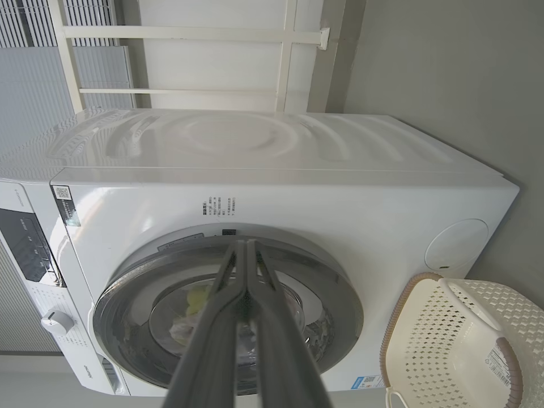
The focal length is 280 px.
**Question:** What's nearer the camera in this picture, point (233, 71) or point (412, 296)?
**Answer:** Point (412, 296).

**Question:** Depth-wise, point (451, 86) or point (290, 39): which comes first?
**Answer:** Point (451, 86).

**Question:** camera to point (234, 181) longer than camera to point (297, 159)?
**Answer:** No.

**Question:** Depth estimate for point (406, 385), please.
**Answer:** 21.0 in.

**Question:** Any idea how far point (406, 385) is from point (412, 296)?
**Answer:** 6.8 in.

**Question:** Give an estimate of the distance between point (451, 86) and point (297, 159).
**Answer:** 14.2 in.

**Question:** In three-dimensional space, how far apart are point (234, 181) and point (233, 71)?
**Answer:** 28.7 in.

